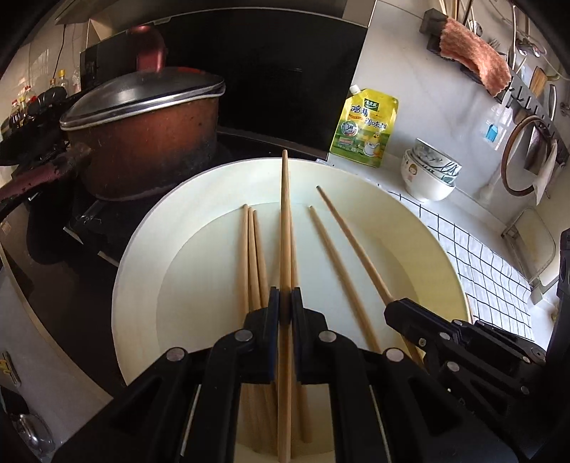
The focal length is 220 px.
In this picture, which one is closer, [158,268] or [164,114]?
[164,114]

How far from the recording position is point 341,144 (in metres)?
0.441

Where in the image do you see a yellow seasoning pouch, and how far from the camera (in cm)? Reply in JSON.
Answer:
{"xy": [363, 128], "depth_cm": 41.5}

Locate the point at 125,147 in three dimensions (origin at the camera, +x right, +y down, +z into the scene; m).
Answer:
(-0.130, -0.075, 0.131)

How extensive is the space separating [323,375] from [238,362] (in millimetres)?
30

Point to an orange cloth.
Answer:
(474, 61)

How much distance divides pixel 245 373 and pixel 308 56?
44.2 centimetres

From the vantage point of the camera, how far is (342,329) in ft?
0.575

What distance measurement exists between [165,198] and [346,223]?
7.96 inches

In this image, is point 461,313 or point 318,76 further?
point 318,76

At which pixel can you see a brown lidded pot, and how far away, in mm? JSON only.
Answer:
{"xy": [143, 142], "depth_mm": 138}

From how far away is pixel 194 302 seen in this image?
0.166 m

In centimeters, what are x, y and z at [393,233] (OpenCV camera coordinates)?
(13.0, -0.7, 23.8)

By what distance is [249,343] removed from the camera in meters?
0.074

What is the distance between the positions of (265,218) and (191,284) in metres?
0.108

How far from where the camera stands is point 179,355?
2.52 inches

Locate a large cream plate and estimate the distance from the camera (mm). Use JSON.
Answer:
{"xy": [221, 199], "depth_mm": 220}

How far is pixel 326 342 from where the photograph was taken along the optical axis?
0.074 metres

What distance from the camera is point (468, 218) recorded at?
0.447m

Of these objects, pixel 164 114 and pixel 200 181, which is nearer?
pixel 164 114

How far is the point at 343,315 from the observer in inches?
7.24
